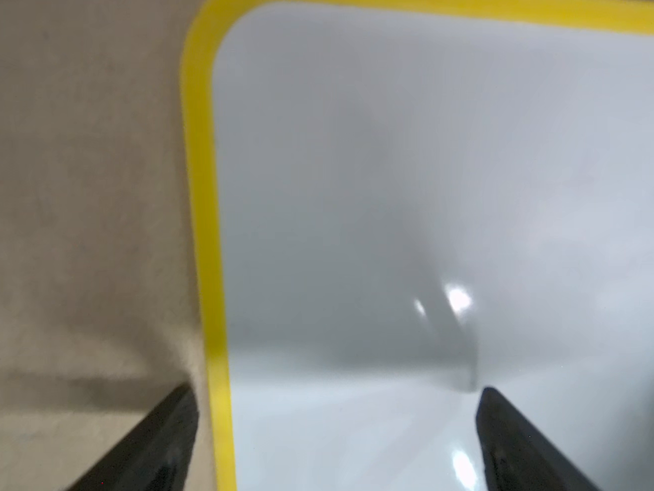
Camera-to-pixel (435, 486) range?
13 cm.
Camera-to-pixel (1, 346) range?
9 cm.
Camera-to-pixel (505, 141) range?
8 cm.
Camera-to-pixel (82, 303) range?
9 cm.
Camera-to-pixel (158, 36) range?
6 cm.
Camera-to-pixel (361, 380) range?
10 cm.
